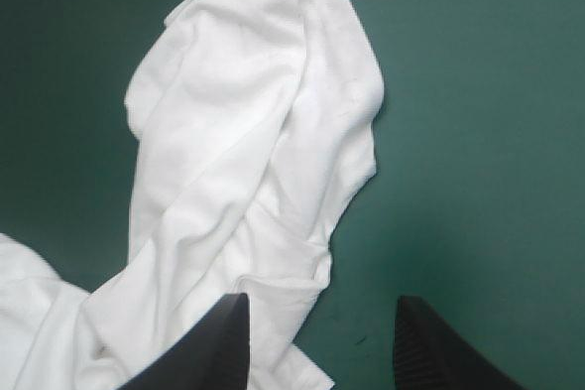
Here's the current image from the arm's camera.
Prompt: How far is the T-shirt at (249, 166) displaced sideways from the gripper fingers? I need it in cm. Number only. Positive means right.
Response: -4.5

